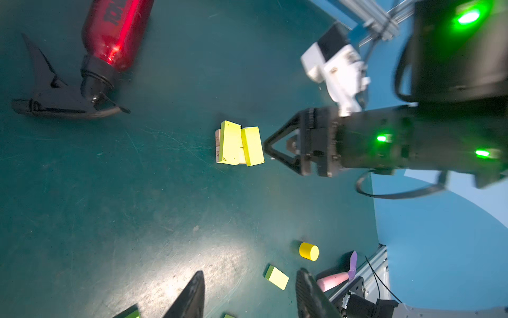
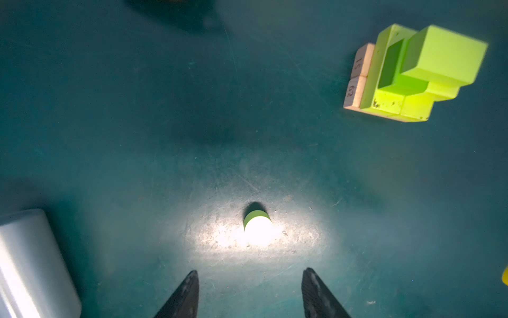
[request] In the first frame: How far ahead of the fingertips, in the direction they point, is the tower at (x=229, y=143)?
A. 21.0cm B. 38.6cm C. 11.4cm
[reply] A.
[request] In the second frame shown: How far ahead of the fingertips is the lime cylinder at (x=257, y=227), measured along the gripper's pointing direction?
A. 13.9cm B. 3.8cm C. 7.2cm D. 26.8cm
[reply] C.
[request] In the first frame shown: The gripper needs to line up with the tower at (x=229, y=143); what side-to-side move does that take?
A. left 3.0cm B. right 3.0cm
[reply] A.
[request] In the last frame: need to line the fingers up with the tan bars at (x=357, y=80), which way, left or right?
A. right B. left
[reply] A.
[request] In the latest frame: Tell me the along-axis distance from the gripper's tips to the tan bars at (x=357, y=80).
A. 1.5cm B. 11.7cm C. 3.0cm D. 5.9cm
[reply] B.
